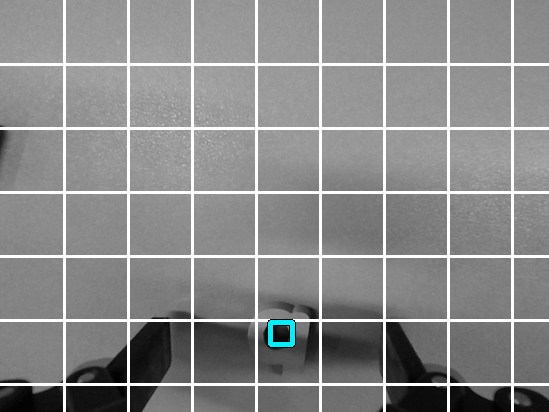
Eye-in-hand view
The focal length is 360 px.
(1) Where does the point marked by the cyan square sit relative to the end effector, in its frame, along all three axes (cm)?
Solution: right: 0.4 centimeters, up: 0.9 centimeters, back: 1.4 centimeters
